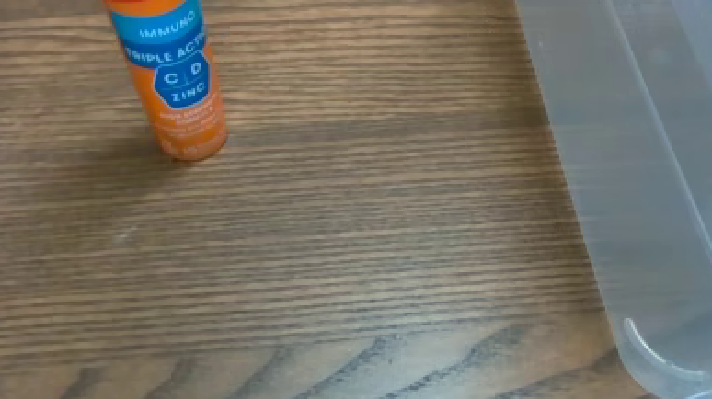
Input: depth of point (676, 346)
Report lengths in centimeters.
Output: around 18.2 cm
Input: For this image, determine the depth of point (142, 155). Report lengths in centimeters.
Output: around 23.0 cm
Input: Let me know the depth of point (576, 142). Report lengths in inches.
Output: around 9.2 in
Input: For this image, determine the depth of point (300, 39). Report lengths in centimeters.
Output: around 26.5 cm
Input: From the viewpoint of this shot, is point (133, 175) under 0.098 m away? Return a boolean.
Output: false
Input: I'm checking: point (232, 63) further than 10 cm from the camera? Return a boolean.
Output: true
